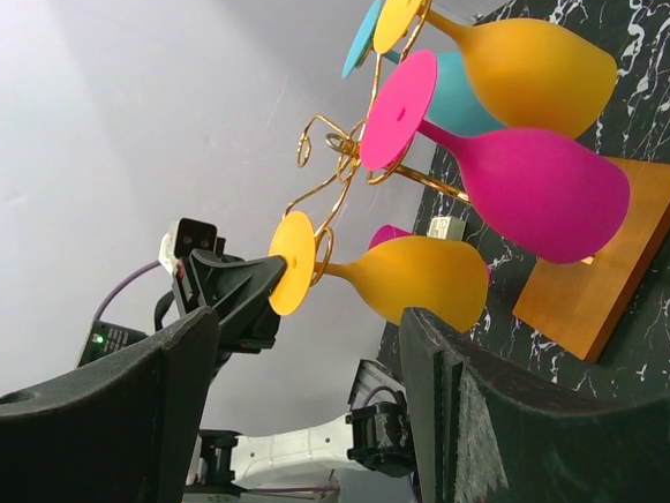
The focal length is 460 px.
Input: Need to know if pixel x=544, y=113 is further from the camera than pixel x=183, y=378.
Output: yep
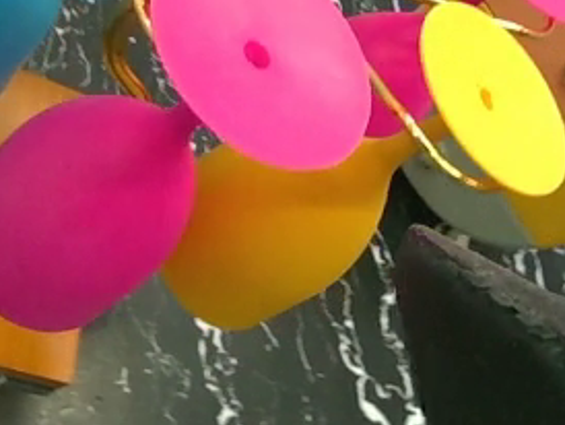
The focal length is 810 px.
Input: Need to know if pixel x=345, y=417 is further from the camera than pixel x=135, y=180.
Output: yep
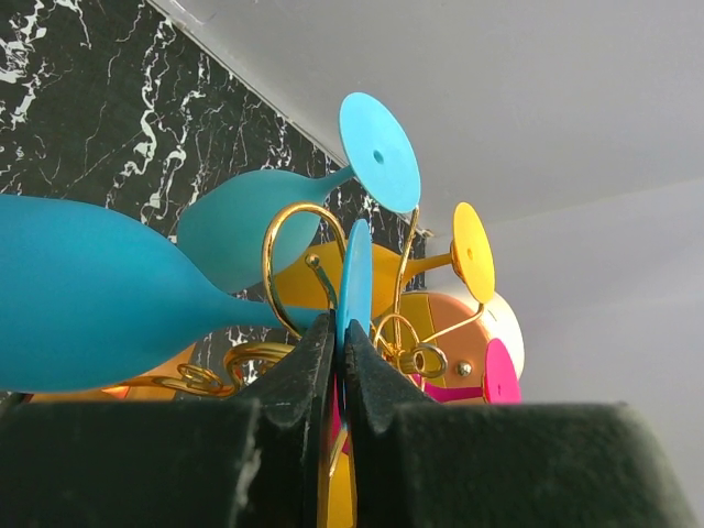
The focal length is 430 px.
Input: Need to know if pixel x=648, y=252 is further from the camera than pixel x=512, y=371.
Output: yep
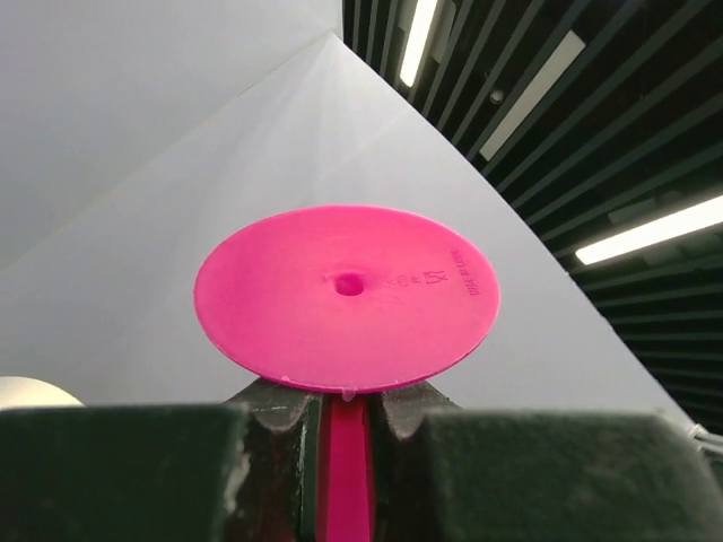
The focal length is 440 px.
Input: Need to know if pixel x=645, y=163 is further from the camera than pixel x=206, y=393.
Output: yep
